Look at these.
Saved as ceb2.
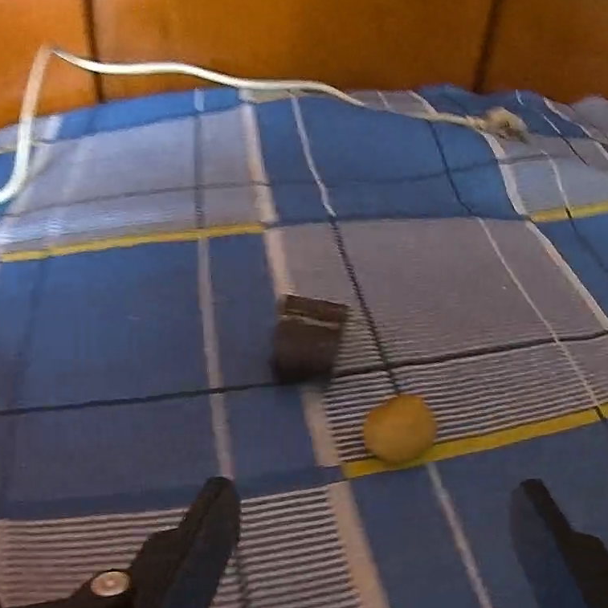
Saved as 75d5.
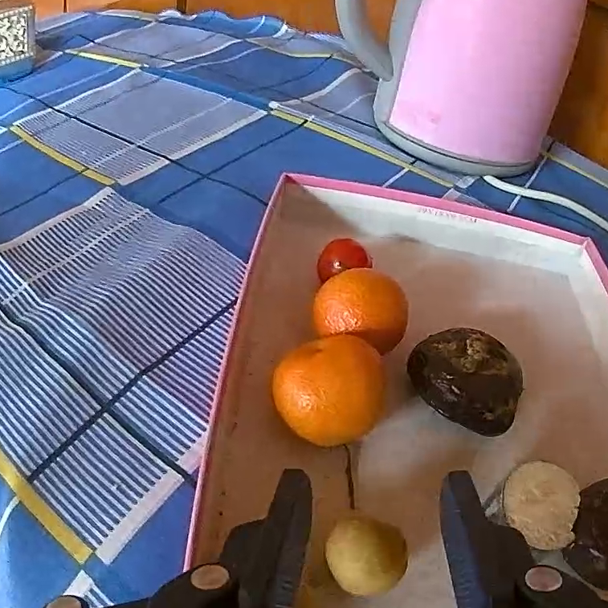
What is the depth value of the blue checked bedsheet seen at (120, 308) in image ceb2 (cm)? 22.3
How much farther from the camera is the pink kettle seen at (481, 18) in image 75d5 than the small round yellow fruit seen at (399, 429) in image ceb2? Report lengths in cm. 9.2
